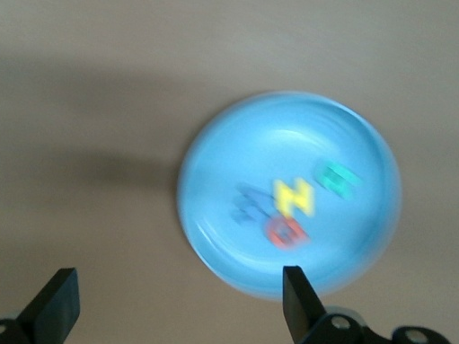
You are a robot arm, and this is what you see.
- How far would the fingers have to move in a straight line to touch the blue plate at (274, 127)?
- approx 7.6 in
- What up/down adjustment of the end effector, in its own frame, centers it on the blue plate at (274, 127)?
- 2.3 in up
